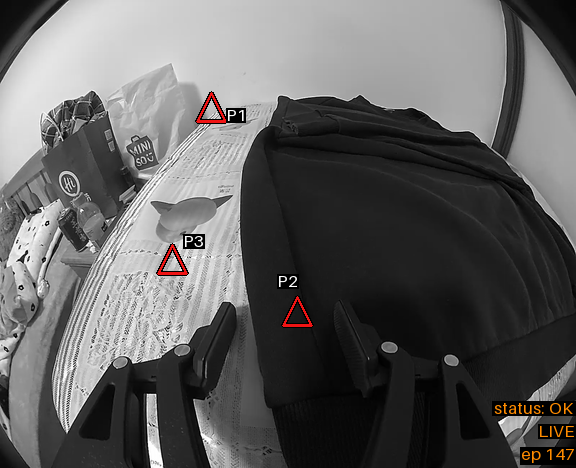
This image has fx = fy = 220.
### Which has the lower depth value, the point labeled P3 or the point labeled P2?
point labeled P2

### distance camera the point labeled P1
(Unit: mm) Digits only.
483

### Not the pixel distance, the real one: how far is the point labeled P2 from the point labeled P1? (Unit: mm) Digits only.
593

